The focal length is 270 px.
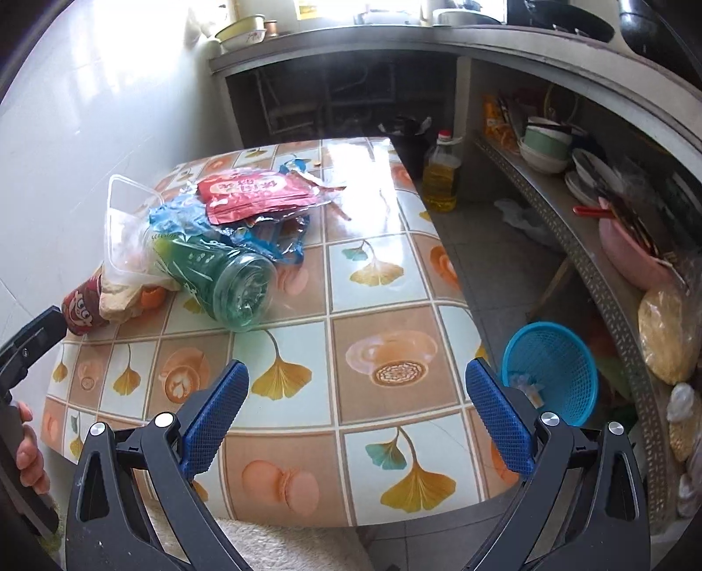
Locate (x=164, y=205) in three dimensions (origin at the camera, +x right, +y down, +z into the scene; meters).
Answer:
(-0.238, -0.100, 0.253)

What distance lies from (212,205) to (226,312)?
0.144 meters

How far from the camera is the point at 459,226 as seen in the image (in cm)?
107.2

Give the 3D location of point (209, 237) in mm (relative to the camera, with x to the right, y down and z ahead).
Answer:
(-148, -49, 232)

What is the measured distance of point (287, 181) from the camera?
0.337 metres

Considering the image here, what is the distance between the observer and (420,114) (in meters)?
1.286

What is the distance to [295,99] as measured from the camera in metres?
1.290

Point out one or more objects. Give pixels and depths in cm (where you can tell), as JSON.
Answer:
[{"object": "blue mesh basket", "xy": [555, 374]}, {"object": "tiled table", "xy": [373, 308], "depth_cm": 24.9}]

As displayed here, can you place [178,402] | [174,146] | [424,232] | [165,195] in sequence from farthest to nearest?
[174,146], [165,195], [424,232], [178,402]

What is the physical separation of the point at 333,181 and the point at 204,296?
28.2 cm

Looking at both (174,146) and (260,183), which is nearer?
(260,183)

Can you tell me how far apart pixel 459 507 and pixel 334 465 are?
9.8cm

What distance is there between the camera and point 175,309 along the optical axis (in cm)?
26.2

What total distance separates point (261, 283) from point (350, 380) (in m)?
0.114

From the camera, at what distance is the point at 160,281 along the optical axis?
24.8 cm

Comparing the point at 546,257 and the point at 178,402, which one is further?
the point at 546,257

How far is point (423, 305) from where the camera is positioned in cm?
24.8

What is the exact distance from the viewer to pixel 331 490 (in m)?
0.151
